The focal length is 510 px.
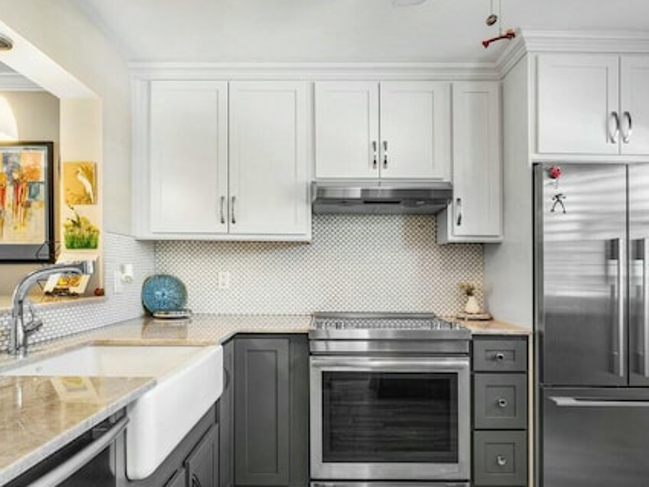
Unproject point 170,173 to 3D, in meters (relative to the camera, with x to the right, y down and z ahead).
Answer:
(-0.89, -0.40, 2.98)

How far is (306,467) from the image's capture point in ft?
8.33

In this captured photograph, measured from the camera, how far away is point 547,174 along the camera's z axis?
245 centimetres

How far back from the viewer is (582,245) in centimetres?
241

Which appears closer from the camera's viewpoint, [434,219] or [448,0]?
[448,0]

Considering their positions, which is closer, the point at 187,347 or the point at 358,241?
the point at 187,347

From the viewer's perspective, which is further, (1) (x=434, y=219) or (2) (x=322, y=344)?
(1) (x=434, y=219)

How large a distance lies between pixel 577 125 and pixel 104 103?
239 centimetres

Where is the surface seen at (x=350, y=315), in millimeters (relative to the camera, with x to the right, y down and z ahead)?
(164, 450, 3138)

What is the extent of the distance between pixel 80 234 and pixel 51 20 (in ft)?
3.10

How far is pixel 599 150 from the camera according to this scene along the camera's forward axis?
8.45 ft

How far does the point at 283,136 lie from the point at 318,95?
0.31 meters

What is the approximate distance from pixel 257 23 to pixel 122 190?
1.14 metres

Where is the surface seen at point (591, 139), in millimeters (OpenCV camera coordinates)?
(1363, -526, 2578)

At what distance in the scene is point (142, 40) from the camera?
2.72m

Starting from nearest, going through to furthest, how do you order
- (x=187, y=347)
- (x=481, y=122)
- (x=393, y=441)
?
1. (x=187, y=347)
2. (x=393, y=441)
3. (x=481, y=122)

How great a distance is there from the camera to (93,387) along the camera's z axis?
1.25 m

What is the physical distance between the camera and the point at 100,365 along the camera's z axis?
81.3 inches

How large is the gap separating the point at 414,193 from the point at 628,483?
1.77 meters

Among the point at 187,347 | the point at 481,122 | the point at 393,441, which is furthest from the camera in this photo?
the point at 481,122

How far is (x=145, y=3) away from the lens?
2347mm

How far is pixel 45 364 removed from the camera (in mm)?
1745

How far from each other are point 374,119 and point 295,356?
142 cm
